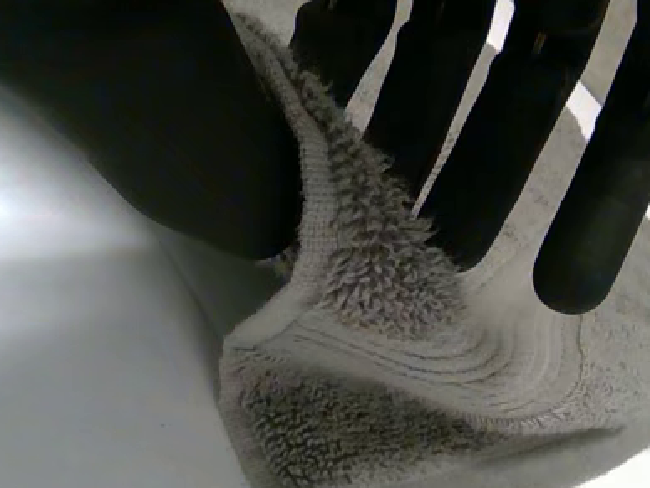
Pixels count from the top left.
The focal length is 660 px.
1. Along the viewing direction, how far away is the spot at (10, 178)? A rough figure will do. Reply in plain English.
Relative to the camera, the spot at (10, 178) sits at a depth of 15 cm.
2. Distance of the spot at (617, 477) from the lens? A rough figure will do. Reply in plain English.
The spot at (617, 477) is at a depth of 22 cm.
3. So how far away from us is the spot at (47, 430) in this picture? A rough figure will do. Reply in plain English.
The spot at (47, 430) sits 13 cm from the camera.
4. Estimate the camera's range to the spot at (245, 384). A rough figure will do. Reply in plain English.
Relative to the camera, the spot at (245, 384) sits at a depth of 14 cm.
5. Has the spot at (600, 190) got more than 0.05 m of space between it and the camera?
yes
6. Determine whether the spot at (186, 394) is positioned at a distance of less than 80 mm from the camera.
no
